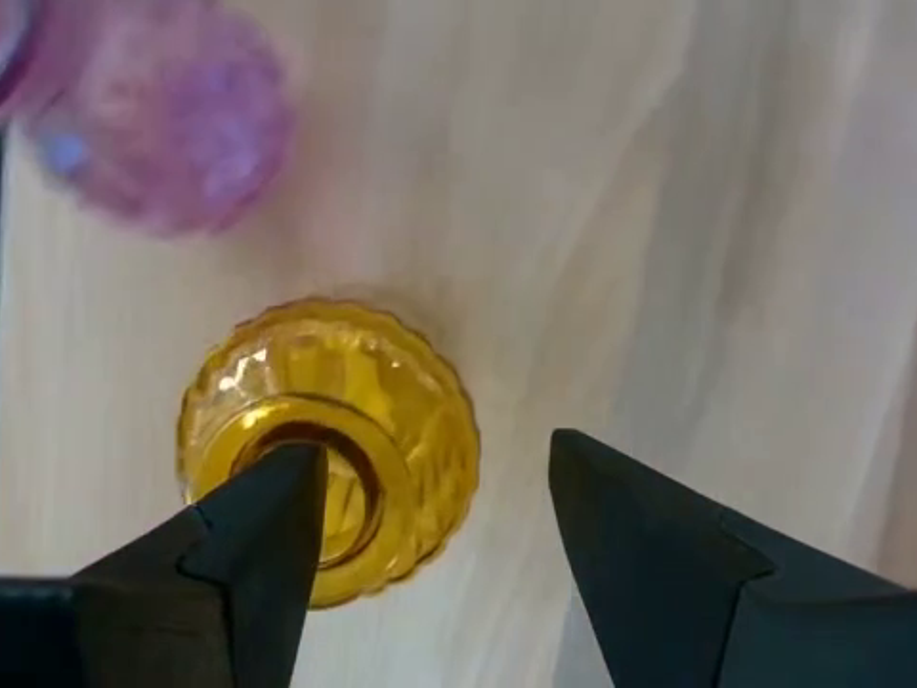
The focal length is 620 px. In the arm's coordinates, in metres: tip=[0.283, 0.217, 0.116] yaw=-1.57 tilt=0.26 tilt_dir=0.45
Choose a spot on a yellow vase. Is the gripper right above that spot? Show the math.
Yellow vase: pixel (321, 375)
Spot straight below the gripper: (450, 444)
Offset right in the picture ≈ -0.023 m
Offset up in the picture ≈ 0.014 m
Picture right, in the arm's axes = (cos(yaw), sin(yaw)) = (cos(-1.57), sin(-1.57)) = (0.001, -1.000)
Picture up, in the arm's axes = (-sin(yaw), cos(yaw)) = (1.000, 0.001)
Move = offset right × picture right + offset up × picture up = -0.023 × (0.001, -1.000) + 0.014 × (1.000, 0.001) = (0.014, 0.023) m
New position = tip + move = (0.283, 0.217) + (0.014, 0.023) = (0.297, 0.240) m
Distance to move = √(0.014² + 0.023²) = 0.027 m
Lined up (within 0.02 m)? 0.027 ≥ 0.02, so no
